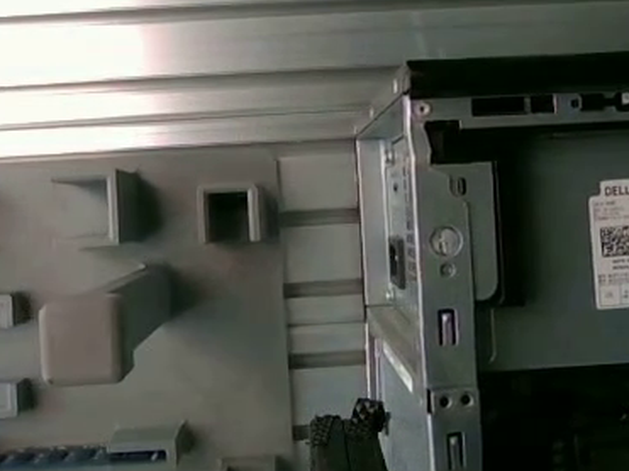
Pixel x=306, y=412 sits 382 mm from the camera.
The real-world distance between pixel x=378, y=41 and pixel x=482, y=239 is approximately 199 mm.
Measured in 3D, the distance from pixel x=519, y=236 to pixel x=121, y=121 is 241 mm.
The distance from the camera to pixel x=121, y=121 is 372 mm.
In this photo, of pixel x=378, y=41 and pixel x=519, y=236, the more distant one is pixel x=378, y=41.
